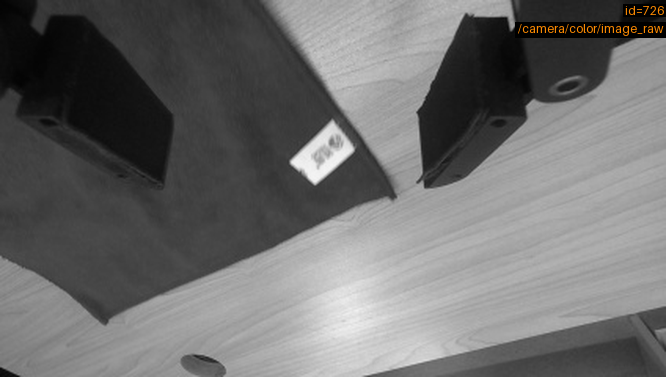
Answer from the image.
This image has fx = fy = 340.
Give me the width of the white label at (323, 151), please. approximately 2.3 centimetres
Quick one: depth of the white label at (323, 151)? approximately 19.2 centimetres
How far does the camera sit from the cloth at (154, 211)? approximately 23.1 centimetres
